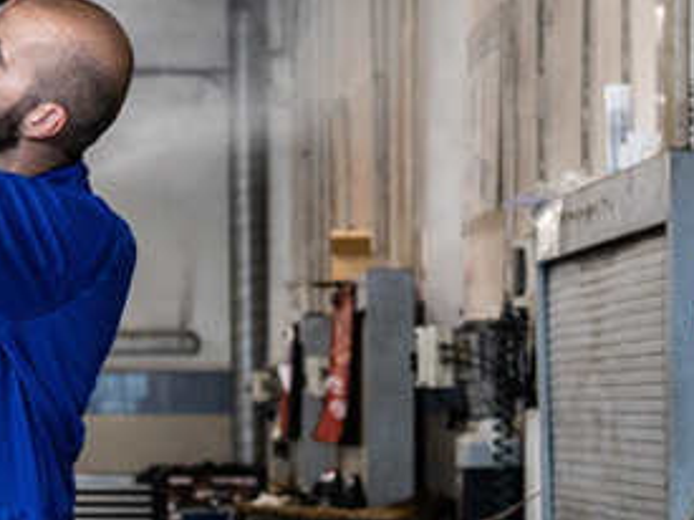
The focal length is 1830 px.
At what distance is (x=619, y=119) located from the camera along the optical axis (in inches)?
160

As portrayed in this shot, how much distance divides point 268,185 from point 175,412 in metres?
1.52

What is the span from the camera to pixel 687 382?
123 inches

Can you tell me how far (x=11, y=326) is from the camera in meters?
2.00

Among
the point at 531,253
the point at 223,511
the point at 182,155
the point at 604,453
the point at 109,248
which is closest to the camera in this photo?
the point at 109,248

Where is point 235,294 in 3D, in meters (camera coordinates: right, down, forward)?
(-0.68, 0.21, 11.09)

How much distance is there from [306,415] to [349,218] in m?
1.21

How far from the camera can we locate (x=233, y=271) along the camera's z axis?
1112cm

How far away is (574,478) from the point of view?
12.7 ft

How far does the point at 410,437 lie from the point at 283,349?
10.6 ft

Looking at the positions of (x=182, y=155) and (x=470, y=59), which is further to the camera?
(x=182, y=155)

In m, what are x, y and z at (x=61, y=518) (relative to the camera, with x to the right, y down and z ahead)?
(-0.31, 0.29, 2.00)

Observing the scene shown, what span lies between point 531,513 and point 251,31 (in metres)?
7.04

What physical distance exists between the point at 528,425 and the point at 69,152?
2740 millimetres

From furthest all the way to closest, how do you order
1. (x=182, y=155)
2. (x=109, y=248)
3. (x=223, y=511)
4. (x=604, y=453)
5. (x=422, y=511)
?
(x=182, y=155) > (x=223, y=511) > (x=422, y=511) > (x=604, y=453) > (x=109, y=248)

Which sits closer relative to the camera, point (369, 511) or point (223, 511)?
point (369, 511)

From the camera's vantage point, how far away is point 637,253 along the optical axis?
3397 millimetres

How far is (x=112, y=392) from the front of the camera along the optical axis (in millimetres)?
11258

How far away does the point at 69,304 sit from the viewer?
2030 millimetres

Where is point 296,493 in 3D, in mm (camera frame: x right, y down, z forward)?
(-195, 894, 7016)

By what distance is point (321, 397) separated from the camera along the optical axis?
756 cm

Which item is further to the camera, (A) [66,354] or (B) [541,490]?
(B) [541,490]

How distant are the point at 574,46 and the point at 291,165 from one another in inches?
256
